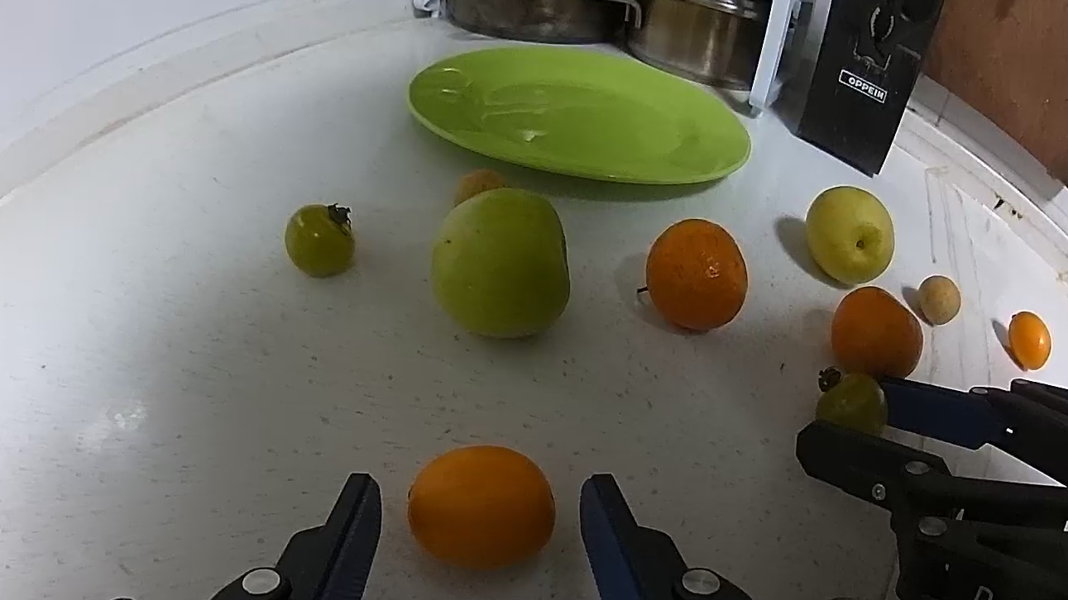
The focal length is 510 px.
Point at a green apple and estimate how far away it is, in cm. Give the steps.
Position in the image: (501, 251)
Opposite edges: (491, 190), (506, 337)
Size in the image = sqrt((506 - 491)^2 + (337 - 190)^2) = 148 px
Actual size: about 4.8 cm
Depth = focal length * actual size / size in the image = 510 * 4.8 / 148 = 16.5 cm
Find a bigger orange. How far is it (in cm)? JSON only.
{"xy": [874, 330], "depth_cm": 15.1}
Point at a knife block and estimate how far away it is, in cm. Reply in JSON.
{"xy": [859, 39], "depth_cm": 25.3}
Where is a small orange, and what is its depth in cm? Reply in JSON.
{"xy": [694, 263], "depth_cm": 16.5}
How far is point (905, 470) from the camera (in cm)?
9.4
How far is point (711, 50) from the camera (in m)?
0.369
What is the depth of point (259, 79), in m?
0.373
